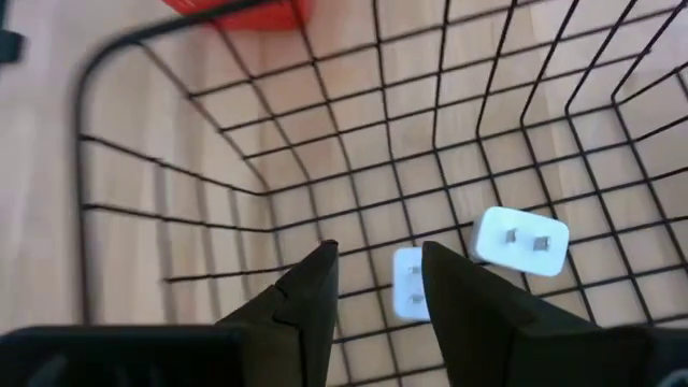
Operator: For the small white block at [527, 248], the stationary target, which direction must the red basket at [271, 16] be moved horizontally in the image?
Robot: Right.
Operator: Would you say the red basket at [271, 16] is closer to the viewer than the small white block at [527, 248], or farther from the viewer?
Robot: Farther.
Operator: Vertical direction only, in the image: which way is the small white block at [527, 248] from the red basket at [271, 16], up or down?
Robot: Down.
